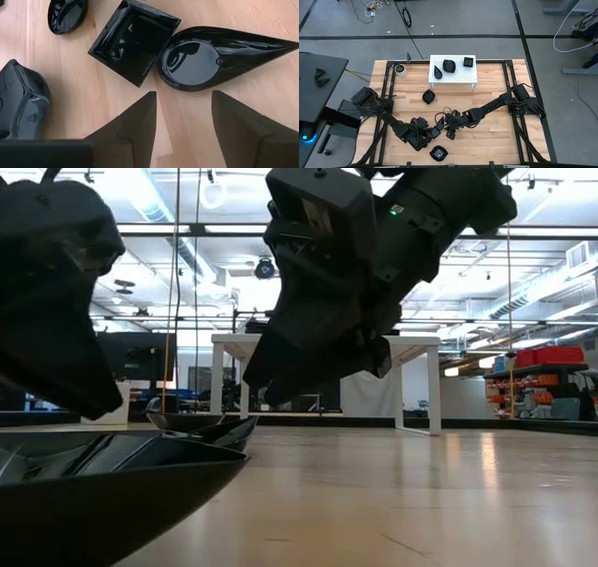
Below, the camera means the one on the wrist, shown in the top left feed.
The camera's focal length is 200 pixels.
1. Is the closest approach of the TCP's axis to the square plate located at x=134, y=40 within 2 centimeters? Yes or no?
no
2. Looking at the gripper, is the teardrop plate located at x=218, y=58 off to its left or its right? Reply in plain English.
Going by the photo, right.
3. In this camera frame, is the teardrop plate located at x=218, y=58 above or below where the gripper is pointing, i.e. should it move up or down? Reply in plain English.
Up, in the camera frame.
